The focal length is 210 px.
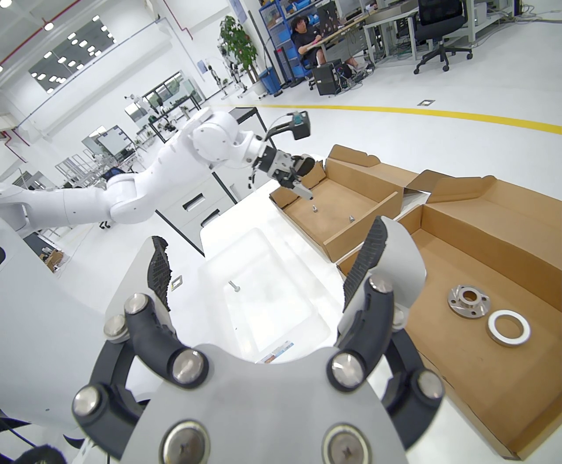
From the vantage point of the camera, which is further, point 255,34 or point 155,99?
point 155,99

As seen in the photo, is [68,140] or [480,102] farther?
[68,140]

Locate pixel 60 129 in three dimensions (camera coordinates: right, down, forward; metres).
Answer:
(-4.815, -2.159, 4.619)

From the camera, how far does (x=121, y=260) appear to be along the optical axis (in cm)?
275.3

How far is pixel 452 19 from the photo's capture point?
83.56 inches

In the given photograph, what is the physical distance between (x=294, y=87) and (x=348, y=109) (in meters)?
2.497

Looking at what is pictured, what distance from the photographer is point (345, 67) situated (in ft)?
10.900

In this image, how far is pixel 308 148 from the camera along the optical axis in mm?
2538

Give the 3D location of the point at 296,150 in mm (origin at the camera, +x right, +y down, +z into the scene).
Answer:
(327, -907, 2649)

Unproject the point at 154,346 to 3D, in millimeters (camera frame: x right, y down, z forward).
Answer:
(-36, 39, 64)

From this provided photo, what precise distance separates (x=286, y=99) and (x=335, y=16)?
5.174ft

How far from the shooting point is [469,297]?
0.312 meters

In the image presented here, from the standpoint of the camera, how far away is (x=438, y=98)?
199.1 centimetres

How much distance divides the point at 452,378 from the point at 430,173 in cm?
39.9

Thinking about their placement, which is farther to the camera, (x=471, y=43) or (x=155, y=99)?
(x=155, y=99)

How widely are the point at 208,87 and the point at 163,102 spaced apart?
113.5 centimetres

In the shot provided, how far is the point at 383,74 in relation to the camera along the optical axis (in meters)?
3.059

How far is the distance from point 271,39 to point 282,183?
5.201 meters

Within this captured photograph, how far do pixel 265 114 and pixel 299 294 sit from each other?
4.296 m

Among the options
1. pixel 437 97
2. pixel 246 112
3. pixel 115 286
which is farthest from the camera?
pixel 115 286

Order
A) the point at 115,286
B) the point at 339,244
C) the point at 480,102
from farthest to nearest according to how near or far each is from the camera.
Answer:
the point at 115,286 > the point at 480,102 > the point at 339,244

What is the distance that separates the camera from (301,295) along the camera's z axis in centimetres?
47.3

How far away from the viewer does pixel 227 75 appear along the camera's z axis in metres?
5.017
